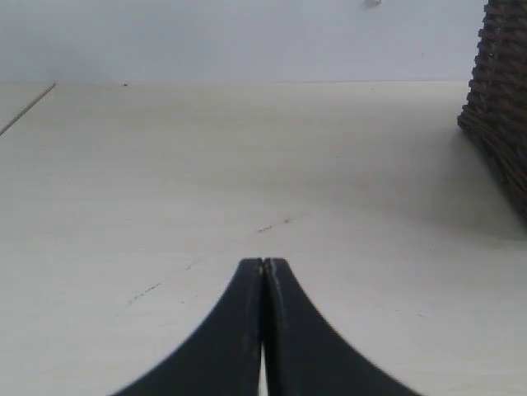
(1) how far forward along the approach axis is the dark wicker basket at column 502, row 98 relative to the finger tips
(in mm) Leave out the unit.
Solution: 347
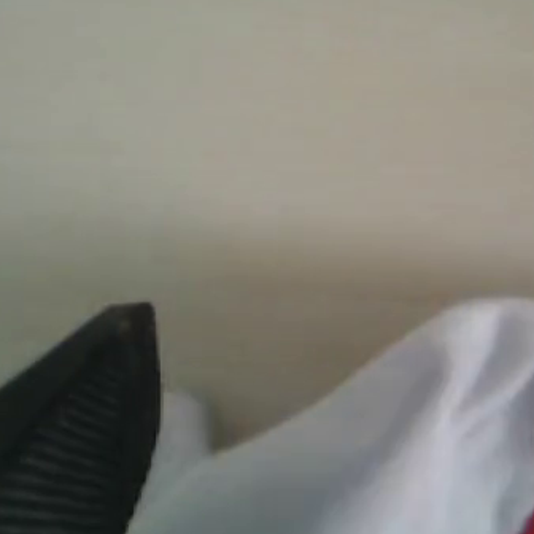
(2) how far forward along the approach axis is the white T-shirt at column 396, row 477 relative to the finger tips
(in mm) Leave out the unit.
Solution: 50
